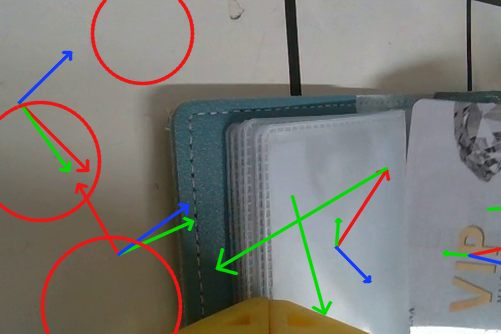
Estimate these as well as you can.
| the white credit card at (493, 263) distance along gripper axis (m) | 0.031 |
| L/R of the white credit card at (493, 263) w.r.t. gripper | right |
